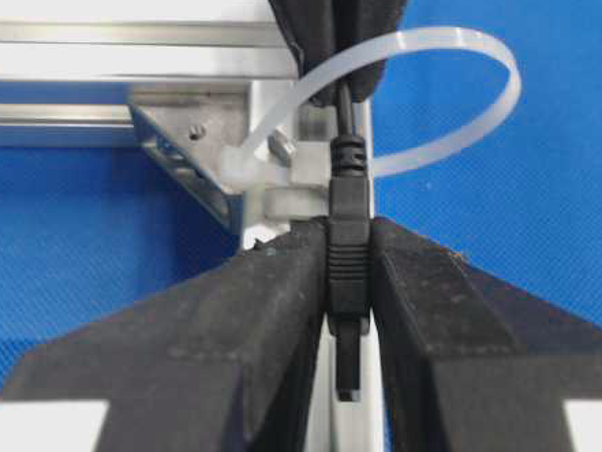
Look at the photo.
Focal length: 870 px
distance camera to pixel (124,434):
7 centimetres
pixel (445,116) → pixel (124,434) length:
18 centimetres
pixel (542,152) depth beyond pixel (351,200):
7 centimetres
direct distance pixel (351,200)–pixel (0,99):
10 centimetres
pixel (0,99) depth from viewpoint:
21 centimetres
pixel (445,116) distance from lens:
24 centimetres
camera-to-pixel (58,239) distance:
22 centimetres
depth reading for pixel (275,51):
21 centimetres
